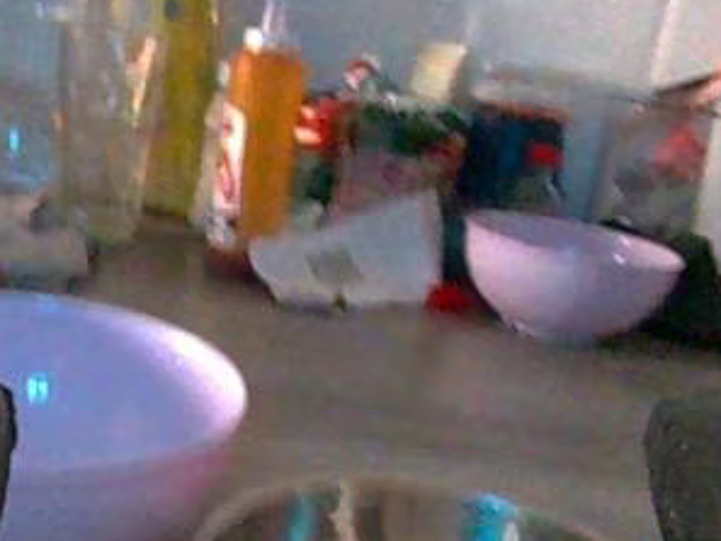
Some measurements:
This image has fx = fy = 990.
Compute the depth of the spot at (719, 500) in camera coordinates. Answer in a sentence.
From where the picture was taken, the spot at (719, 500) is about 3.5 inches away.
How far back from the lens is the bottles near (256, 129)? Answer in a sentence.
In camera coordinates, the bottles near (256, 129) have a depth of 25.4 inches.
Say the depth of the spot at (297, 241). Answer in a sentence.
The spot at (297, 241) appears at a camera distance of 26.3 inches.
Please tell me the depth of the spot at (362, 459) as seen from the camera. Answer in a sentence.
In this image, the depth of the spot at (362, 459) is roughly 16.5 inches.
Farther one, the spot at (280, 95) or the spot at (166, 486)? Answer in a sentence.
From the camera's viewpoint, the farther of the spot at (280, 95) and the spot at (166, 486) is the spot at (280, 95).
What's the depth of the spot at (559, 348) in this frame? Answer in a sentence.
The spot at (559, 348) is at a depth of 25.7 inches.
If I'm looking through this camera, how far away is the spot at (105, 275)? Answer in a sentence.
Judging by eye, the spot at (105, 275) is 25.4 inches from the camera.
